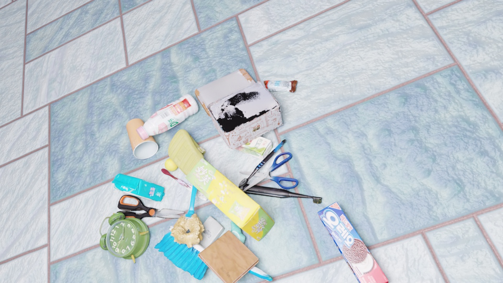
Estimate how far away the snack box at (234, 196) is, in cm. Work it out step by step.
Opposite edges: (193, 167), (268, 232)
True span across the view ~ 25.2 cm
Span in the image = sqrt((268 - 193)**2 + (232 - 167)**2) = 99 px
Focal length ~ 360 px
Depth = focal length * true span / span in the image = 360 * 25.2 / 99 = 91.6 cm
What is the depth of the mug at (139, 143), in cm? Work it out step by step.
Opposite edges: (128, 121), (150, 157)
True span across the view ~ 13.4 cm
Span in the image = sqrt((150 - 128)**2 + (157 - 121)**2) = 42 px
Depth = focal length * true span / span in the image = 360 * 13.4 / 42 = 114.9 cm
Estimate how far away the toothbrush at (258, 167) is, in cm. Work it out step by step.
Opposite edges: (284, 139), (240, 188)
True span across the view ~ 18.0 cm
Span in the image = sqrt((284 - 240)**2 + (188 - 139)**2) = 66 px
Depth = focal length * true span / span in the image = 360 * 18.0 / 66 = 98.2 cm
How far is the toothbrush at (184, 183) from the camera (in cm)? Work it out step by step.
Opposite edges: (161, 168), (207, 200)
True span across the view ~ 16.5 cm
Span in the image = sqrt((207 - 161)**2 + (200 - 168)**2) = 56 px
Depth = focal length * true span / span in the image = 360 * 16.5 / 56 = 106.1 cm
